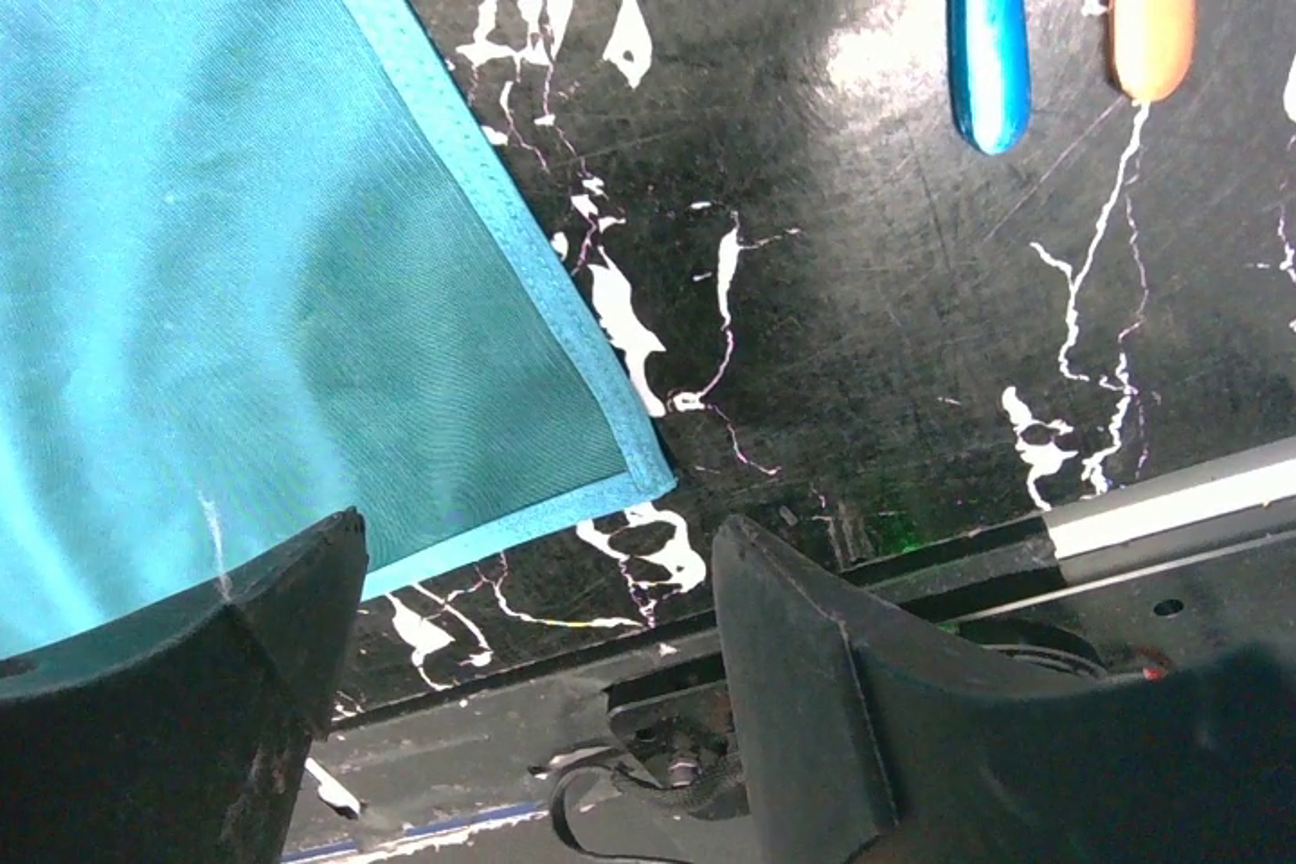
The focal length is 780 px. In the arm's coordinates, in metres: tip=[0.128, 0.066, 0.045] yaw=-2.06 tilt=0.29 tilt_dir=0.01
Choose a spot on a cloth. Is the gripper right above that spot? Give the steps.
Cloth: pixel (198, 314)
Going straight down, the gripper lands at: (559, 425)
Offset right in the picture ~ -0.081 m
Offset up in the picture ~ 0.024 m
Picture right, in the arm's axes = (cos(yaw), sin(yaw)) = (cos(-2.06), sin(-2.06)) = (-0.470, -0.883)
Picture up, in the arm's axes = (-sin(yaw), cos(yaw)) = (0.883, -0.470)
Move = offset right * picture right + offset up * picture up = -0.081 * (-0.470, -0.883) + 0.024 * (0.883, -0.470) = (0.059, 0.060) m
Goal = tip + move = (0.128, 0.066) + (0.059, 0.060) = (0.187, 0.126) m
Distance to move = sqrt(0.059**2 + 0.060**2) = 0.084 m
Lined up (within 0.02 m)? 0.084 >= 0.02, so no
